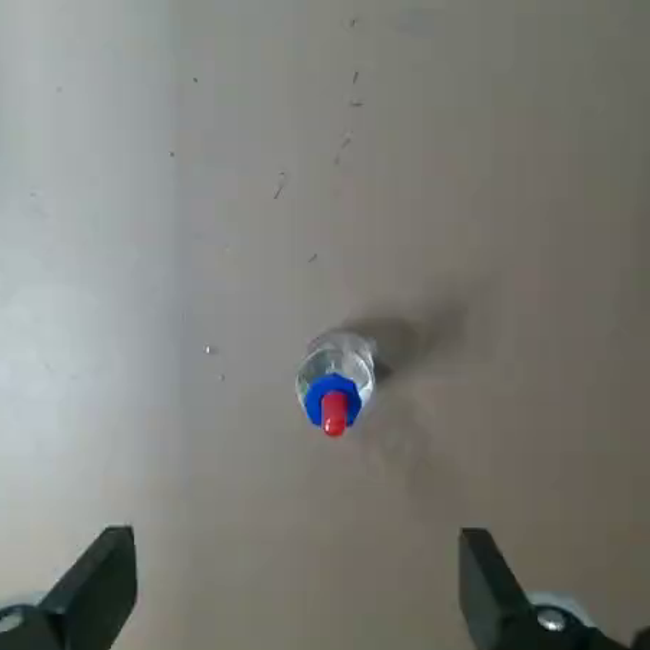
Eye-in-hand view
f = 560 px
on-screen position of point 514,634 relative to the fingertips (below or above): below
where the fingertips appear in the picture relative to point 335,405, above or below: below
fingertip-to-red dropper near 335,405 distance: 19 cm
